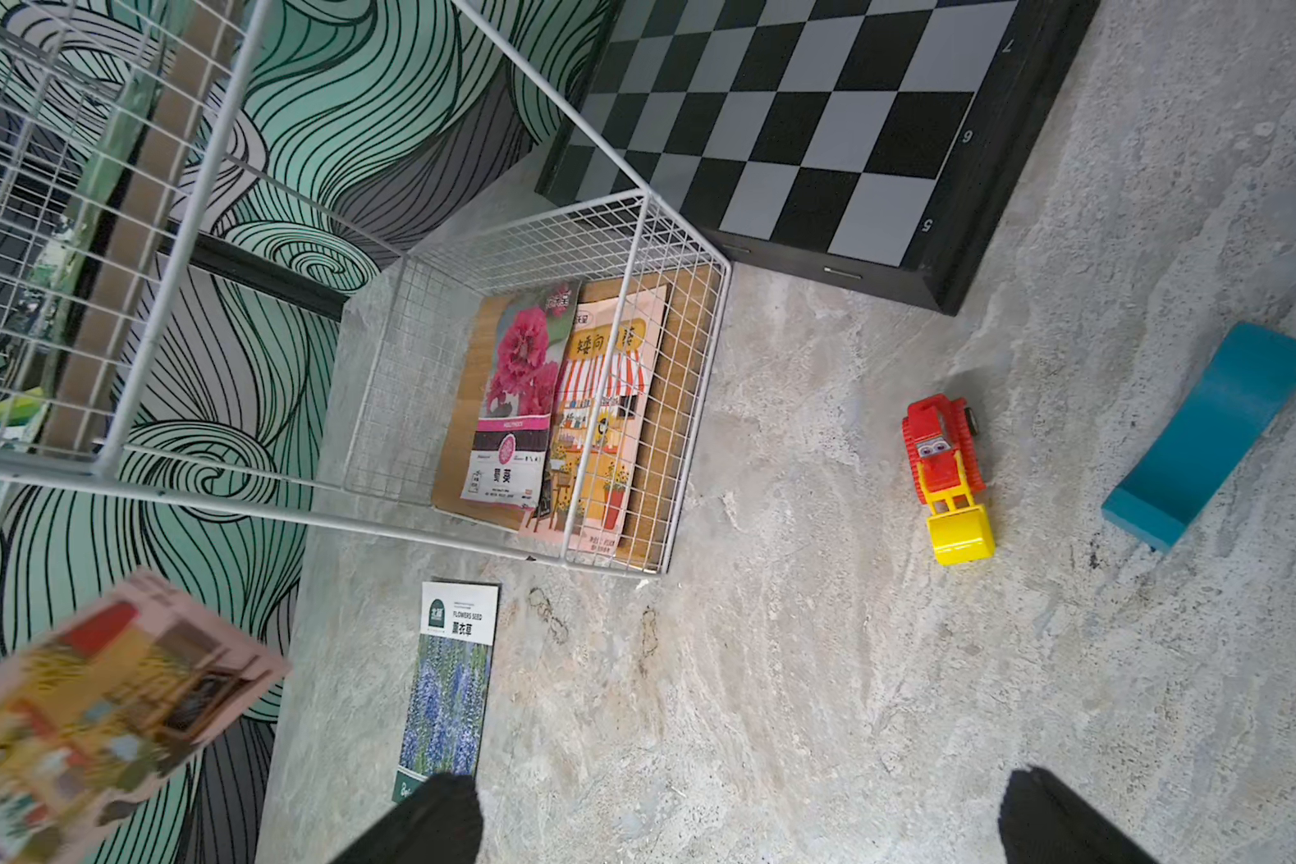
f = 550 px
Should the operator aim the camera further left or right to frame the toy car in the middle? right
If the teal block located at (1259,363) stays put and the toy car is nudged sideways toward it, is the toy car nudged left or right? right
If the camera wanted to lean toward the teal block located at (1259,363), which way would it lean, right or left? right
